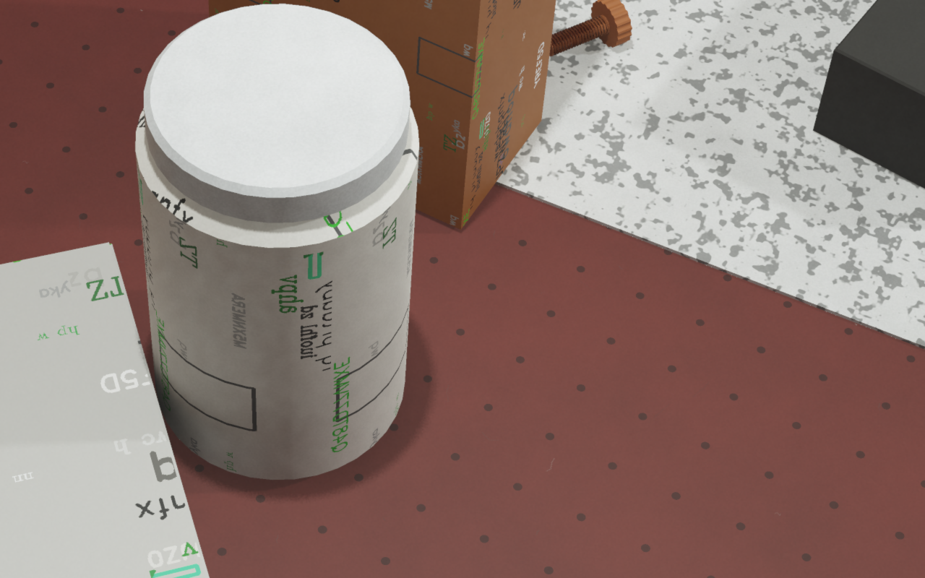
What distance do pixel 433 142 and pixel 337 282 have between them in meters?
0.135

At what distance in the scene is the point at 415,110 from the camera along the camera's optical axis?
78.3cm

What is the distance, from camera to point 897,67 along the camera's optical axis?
0.820 meters

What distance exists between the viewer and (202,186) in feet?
2.101

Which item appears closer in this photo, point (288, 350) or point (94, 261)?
point (288, 350)

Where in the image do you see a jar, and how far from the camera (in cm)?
(278, 238), 64.8 cm

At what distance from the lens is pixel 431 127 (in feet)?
2.577

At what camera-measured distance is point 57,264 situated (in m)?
0.760

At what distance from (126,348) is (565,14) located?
250 mm

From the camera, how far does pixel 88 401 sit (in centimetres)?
72.5

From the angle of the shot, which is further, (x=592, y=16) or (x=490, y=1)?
(x=592, y=16)

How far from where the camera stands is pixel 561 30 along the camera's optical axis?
2.847 ft

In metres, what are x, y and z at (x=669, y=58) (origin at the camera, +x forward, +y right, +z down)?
(0.879, 0.081, -0.090)

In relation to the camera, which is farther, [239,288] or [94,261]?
[94,261]

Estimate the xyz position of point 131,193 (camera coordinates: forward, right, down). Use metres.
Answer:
(0.823, -0.121, -0.035)

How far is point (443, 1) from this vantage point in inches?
29.03

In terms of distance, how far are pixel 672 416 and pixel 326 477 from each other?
121 millimetres
